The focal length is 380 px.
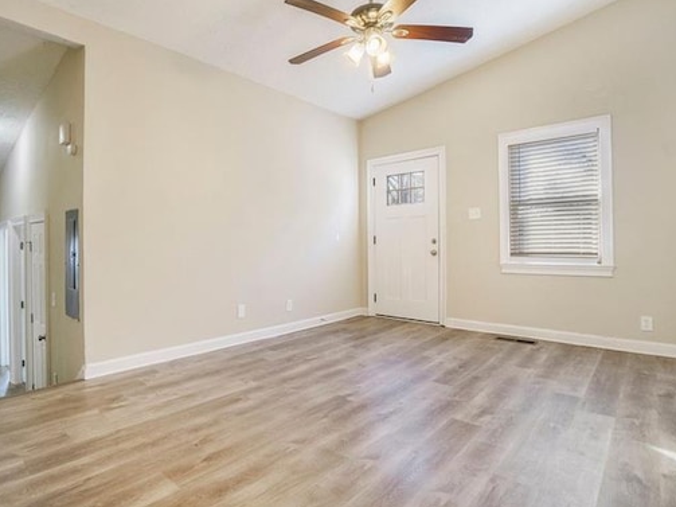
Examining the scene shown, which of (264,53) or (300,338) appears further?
(300,338)

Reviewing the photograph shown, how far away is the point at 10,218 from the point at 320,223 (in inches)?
171

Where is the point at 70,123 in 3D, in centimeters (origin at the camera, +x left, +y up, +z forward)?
(230, 112, 314)

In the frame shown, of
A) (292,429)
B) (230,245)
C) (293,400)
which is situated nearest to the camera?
(292,429)

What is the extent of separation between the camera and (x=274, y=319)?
176 inches

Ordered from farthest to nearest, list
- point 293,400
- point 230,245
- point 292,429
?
point 230,245
point 293,400
point 292,429

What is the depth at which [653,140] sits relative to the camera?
3666 millimetres

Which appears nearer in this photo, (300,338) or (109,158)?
(109,158)

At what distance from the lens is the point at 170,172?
11.4ft

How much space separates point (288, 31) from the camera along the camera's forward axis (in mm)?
3384

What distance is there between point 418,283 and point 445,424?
2.92 m

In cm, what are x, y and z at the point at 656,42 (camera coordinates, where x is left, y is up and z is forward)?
(-291, 194, 364)

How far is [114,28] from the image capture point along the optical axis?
120 inches

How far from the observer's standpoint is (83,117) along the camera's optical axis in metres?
2.95

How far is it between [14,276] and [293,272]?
12.3 feet

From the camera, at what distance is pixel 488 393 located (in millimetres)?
2799

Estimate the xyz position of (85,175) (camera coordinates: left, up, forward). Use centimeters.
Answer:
(203, 63, 296)

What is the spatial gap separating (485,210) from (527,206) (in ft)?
1.42

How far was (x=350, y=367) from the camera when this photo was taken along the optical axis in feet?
11.0

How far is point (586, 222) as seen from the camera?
4.06 meters

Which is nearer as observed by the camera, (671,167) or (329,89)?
(671,167)

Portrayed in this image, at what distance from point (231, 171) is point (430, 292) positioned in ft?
9.50

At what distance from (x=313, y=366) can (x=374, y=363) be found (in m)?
0.54
